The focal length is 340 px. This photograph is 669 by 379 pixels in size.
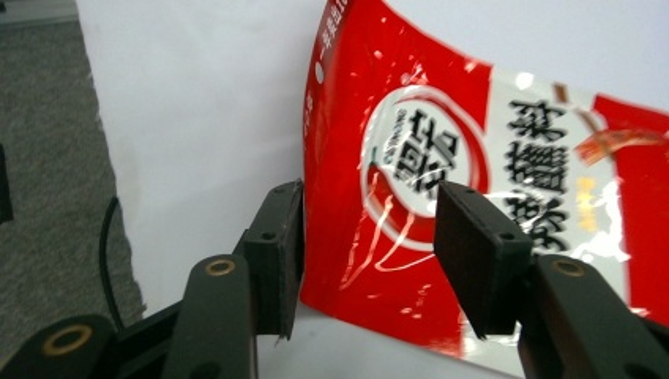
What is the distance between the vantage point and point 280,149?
0.506ft

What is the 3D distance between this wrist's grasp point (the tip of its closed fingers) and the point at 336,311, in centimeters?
4.0

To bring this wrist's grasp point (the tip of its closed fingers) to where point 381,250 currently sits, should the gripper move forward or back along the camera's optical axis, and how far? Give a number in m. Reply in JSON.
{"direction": "forward", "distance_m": 0.023}

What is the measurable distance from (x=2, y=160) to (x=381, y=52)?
1.009 metres

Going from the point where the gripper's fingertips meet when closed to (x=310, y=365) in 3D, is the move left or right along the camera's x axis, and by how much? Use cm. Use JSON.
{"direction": "left", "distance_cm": 1.8}

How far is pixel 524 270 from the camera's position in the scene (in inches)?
2.82

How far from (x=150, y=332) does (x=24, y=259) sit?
908 mm

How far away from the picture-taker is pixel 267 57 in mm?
178

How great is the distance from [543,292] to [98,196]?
3.085 ft

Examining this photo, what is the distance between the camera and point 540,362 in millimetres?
65

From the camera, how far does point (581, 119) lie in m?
0.177

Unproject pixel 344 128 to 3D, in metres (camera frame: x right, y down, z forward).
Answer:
(0.004, -0.028, 0.157)

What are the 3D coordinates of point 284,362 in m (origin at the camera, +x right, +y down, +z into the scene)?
(-0.017, 0.059, 0.117)

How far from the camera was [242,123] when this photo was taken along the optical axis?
6.18 inches

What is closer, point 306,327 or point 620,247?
point 306,327

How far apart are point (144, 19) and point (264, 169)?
4.25 inches

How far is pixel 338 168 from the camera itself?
0.148 m

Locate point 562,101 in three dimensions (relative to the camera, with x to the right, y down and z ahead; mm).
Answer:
(124, -48, 185)

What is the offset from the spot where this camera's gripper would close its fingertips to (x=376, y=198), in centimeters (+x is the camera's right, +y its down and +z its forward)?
(0.8, -0.4, 3.3)

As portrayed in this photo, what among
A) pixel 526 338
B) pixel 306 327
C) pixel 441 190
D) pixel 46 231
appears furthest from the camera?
pixel 46 231

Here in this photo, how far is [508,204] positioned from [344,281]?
3.29 inches

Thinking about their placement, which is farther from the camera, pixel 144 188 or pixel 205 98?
pixel 205 98

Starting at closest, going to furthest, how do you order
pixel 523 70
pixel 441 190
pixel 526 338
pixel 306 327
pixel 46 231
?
pixel 526 338, pixel 441 190, pixel 306 327, pixel 523 70, pixel 46 231

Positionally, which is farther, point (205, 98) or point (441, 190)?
point (205, 98)

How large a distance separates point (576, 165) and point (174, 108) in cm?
18.9

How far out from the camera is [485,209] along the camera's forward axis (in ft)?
0.278

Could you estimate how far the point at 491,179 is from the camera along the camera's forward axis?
159 mm
